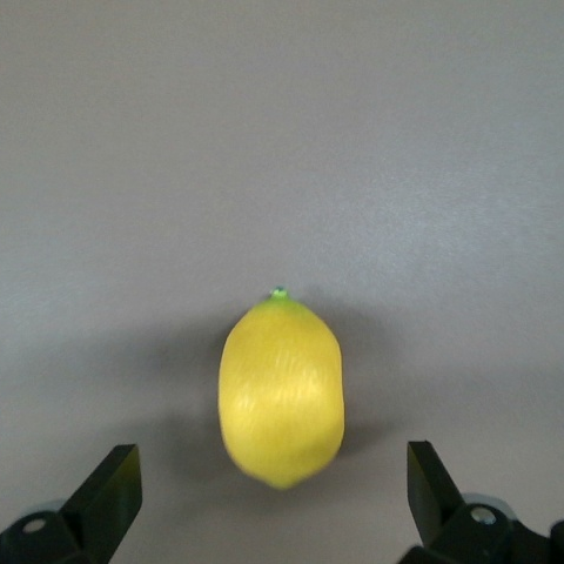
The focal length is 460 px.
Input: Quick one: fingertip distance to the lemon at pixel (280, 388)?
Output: 3.8 cm
